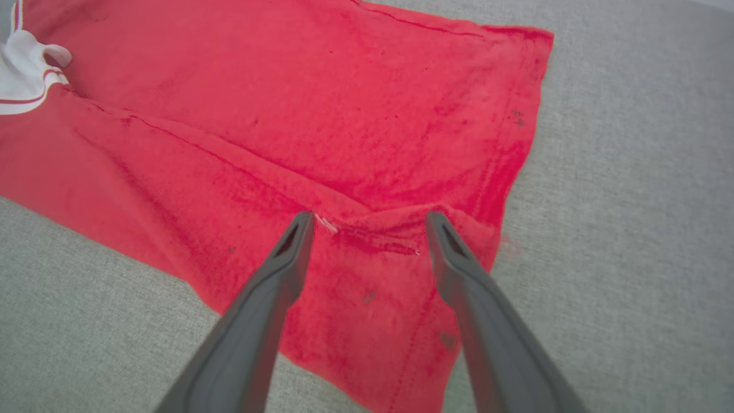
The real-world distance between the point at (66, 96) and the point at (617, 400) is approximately 36 cm.
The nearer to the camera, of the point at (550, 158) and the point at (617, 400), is the point at (617, 400).
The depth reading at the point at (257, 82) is 19 cm.
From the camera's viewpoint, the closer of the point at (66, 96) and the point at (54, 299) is the point at (54, 299).
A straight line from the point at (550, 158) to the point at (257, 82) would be 19 cm long.
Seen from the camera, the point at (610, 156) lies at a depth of 16 cm.
